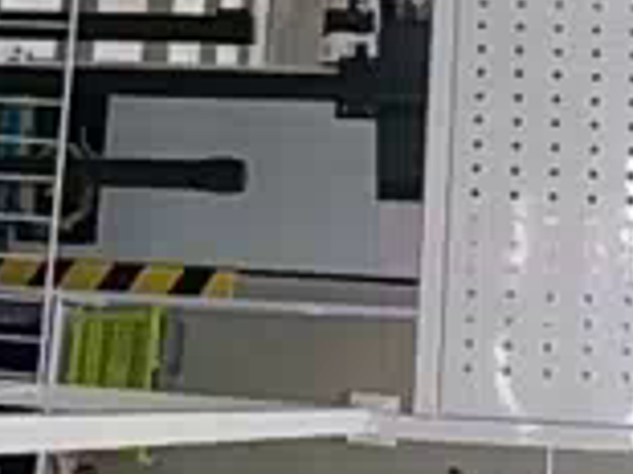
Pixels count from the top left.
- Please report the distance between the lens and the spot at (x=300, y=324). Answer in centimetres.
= 221.8
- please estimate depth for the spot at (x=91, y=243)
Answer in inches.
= 91.2
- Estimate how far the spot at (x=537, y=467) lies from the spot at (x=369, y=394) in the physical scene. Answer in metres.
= 0.431
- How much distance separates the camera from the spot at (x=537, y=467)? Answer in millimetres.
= 2065
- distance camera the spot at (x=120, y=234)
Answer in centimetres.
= 233.8
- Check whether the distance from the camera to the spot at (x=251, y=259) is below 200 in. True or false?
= True.
